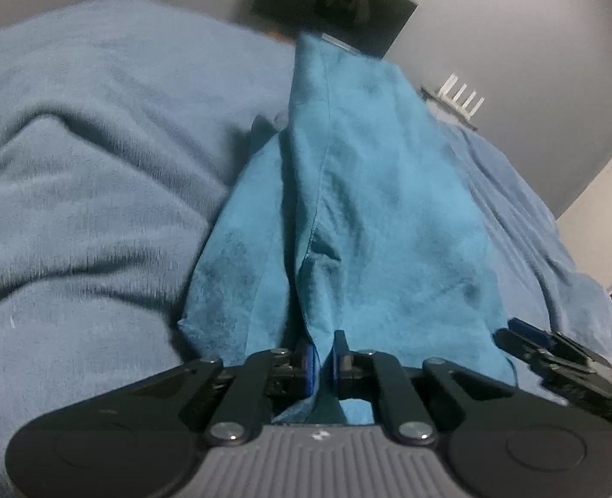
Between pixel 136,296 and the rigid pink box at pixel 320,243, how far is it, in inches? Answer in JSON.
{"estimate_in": null}
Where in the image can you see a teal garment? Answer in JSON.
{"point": [377, 214]}
